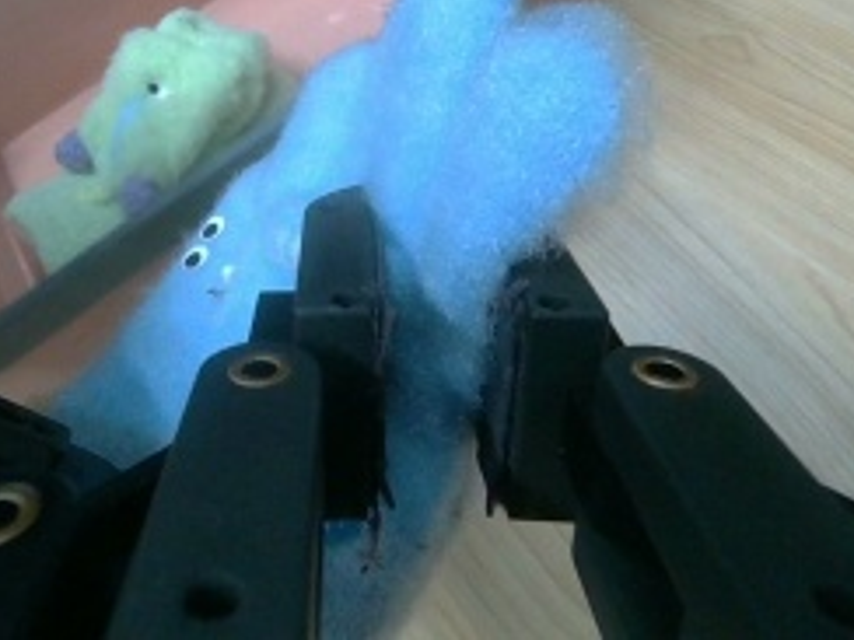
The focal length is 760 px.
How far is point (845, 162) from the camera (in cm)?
24.3
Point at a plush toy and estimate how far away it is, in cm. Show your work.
Position in the image: (180, 99)
Opposite edges: (16, 219), (247, 31)
Size in pixels = √((247 - 16)² + (219 - 31)²) = 298 px
True size ≈ 11.6 cm
Distance = focal length × true size / size in pixels = 760 × 11.6 / 298 = 29.6 cm
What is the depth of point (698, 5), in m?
0.295
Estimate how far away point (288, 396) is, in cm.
6.5
